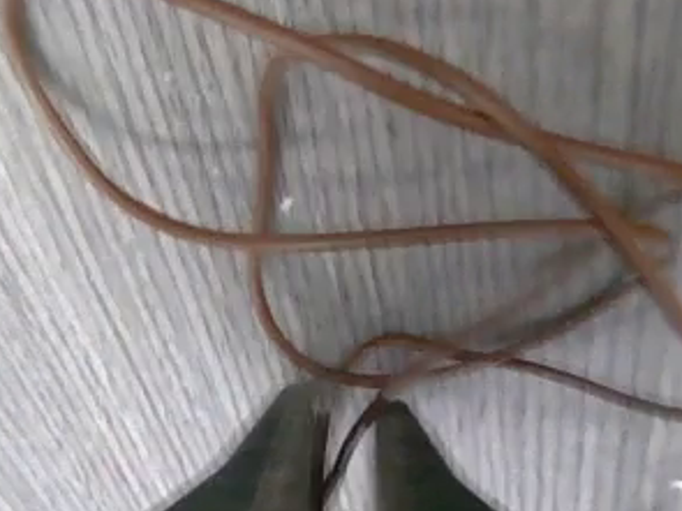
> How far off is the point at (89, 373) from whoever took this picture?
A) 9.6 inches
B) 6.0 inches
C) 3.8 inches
B) 6.0 inches
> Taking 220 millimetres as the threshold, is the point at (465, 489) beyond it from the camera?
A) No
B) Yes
A) No
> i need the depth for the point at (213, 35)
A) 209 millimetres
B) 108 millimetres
B) 108 millimetres
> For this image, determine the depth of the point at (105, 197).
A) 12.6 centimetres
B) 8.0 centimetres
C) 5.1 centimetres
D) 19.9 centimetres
A) 12.6 centimetres
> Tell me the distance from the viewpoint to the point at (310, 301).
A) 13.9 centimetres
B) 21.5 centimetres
A) 13.9 centimetres
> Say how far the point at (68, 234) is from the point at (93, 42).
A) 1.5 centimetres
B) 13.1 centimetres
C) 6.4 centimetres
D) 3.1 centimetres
D) 3.1 centimetres
